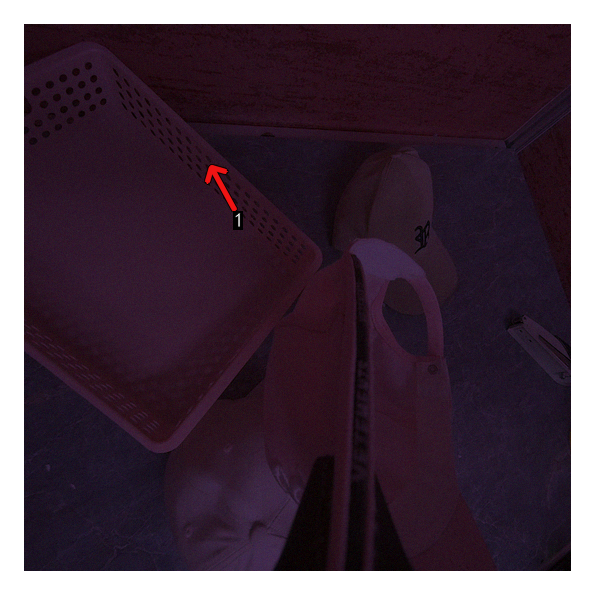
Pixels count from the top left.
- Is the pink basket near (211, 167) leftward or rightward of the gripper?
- Left
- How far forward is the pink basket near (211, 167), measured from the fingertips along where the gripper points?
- 33.8cm
